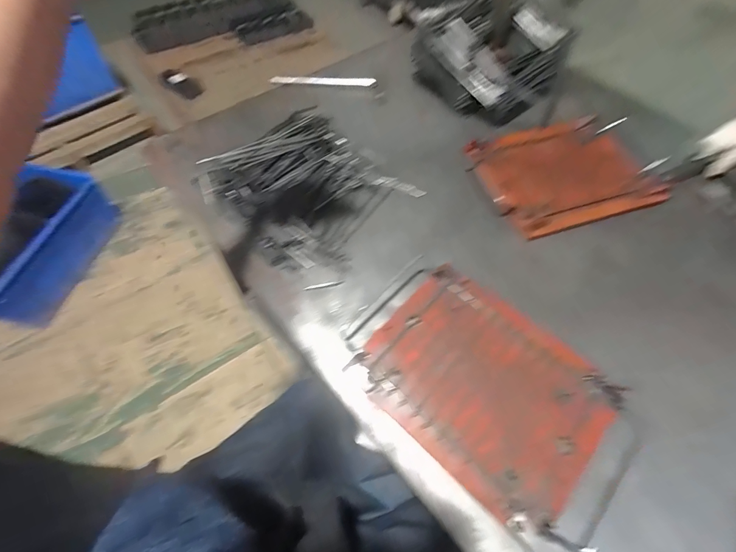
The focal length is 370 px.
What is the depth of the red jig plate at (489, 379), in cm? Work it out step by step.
Edge pixels: (377, 328), (578, 484)
Actual span: about 34.6 cm
Span in pixels = sqrt((578 - 377)^2 + (484 - 328)^2) = 254 px
Distance = focal length * actual span / span in pixels = 370 * 34.6 / 254 = 50.4 cm
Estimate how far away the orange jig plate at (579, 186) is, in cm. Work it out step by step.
Edge pixels: (464, 147), (669, 197)
Actual span: about 40.3 cm
Span in pixels = sqrt((669 - 464)^2 + (197 - 147)^2) = 211 px
Distance = focal length * actual span / span in pixels = 370 * 40.3 / 211 = 70.7 cm
